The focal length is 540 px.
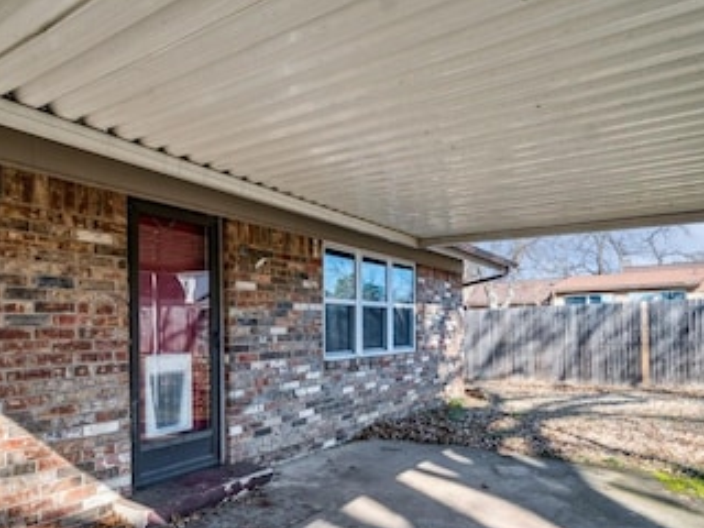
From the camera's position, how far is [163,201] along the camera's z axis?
4262mm

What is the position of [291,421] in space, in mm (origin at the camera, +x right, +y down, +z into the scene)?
(-643, 1694, 5551)

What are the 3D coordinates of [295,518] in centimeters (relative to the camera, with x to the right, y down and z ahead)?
(-42, 189, 379)

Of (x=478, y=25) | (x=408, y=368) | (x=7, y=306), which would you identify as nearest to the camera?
(x=478, y=25)

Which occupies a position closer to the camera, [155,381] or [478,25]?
[478,25]

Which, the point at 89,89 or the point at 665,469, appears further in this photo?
the point at 665,469

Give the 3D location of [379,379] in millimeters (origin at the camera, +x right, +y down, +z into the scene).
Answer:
(373, 1635, 7315)

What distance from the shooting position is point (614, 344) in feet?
39.6

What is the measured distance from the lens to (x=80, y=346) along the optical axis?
362cm

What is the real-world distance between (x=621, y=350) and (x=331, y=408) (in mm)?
8454

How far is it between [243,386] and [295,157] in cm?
223

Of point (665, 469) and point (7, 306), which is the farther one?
point (665, 469)

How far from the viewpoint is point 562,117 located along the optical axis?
320cm

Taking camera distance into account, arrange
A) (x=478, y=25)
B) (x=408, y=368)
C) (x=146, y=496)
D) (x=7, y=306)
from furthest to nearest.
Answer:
(x=408, y=368) → (x=146, y=496) → (x=7, y=306) → (x=478, y=25)

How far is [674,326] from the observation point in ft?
37.9

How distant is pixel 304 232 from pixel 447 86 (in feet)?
10.7

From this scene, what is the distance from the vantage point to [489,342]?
13.5 meters

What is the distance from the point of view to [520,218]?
613cm

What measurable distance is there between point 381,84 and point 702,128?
6.60ft

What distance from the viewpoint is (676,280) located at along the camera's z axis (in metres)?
22.5

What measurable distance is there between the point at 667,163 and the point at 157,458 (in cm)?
443

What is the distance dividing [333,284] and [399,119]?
362cm

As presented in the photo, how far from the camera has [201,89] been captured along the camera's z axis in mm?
2810
